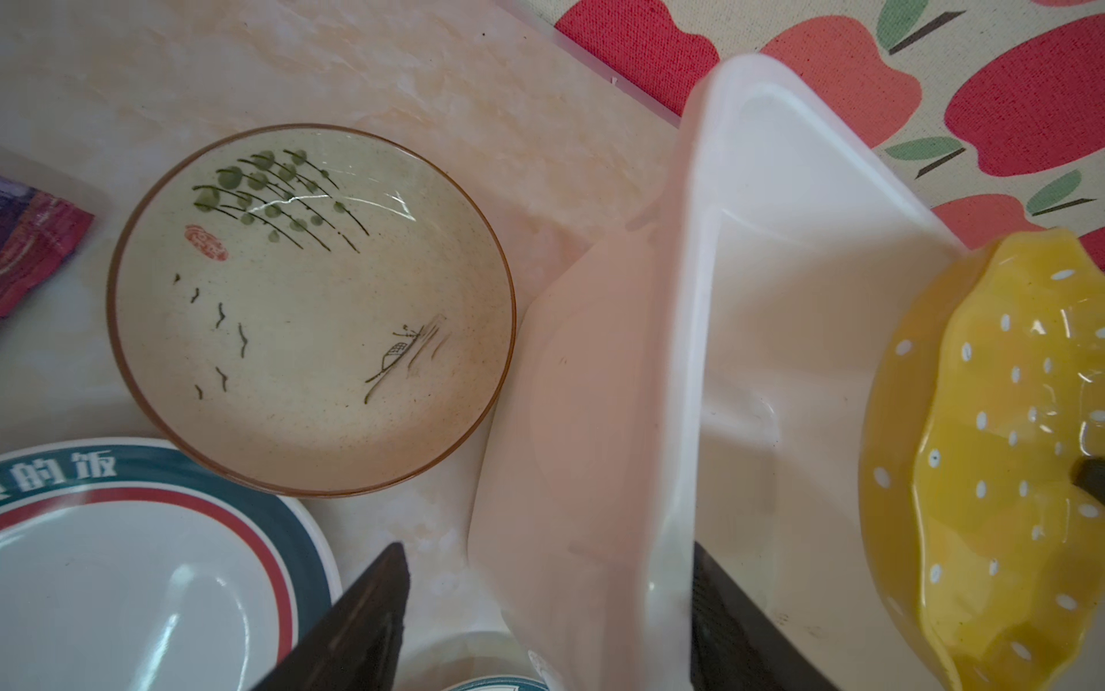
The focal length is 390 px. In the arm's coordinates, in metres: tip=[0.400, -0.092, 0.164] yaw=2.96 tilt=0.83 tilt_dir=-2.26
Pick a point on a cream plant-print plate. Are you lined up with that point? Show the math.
Cream plant-print plate: at (312, 312)
Spot straight below the gripper: (545, 557)
Offset right in the picture: about -0.067 m
Offset up in the picture: about 0.087 m
Picture right, in the arm's axes = (cos(yaw), sin(yaw)) = (cos(2.96), sin(2.96)) = (-0.984, 0.181)
Picture up, in the arm's axes = (-sin(yaw), cos(yaw)) = (-0.181, -0.984)
Move = offset right * picture right + offset up * picture up = -0.067 * (-0.984, 0.181) + 0.087 * (-0.181, -0.984) = (0.050, -0.098) m
Target = tip + move = (0.400, -0.092) + (0.050, -0.098) = (0.450, -0.190) m
Distance to move = sqrt(0.050^2 + (-0.098)^2) = 0.110 m
Lined up (within 0.02 m)? 0.110 >= 0.02, so no
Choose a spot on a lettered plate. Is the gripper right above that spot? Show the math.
Lettered plate: at (170, 574)
Spot straight below the gripper: (545, 557)
Offset right in the picture: about -0.107 m
Offset up in the picture: about -0.027 m
Picture right, in the arm's axes = (cos(yaw), sin(yaw)) = (cos(2.96), sin(2.96)) = (-0.984, 0.181)
Picture up, in the arm's axes = (-sin(yaw), cos(yaw)) = (-0.181, -0.984)
Move = offset right * picture right + offset up * picture up = -0.107 * (-0.984, 0.181) + (-0.027) * (-0.181, -0.984) = (0.110, 0.007) m
Target = tip + move = (0.400, -0.092) + (0.110, 0.007) = (0.510, -0.085) m
Distance to move = sqrt(0.110^2 + 0.007^2) = 0.110 m
Lined up (within 0.02 m)? 0.110 >= 0.02, so no
